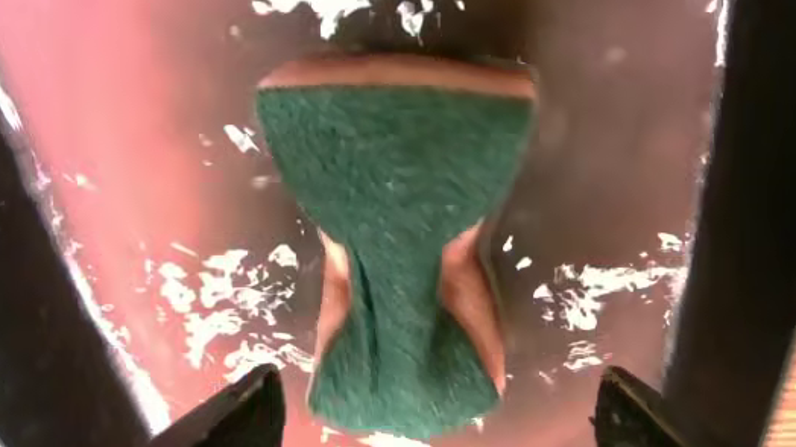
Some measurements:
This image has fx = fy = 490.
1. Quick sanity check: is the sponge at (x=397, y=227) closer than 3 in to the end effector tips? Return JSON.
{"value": true}
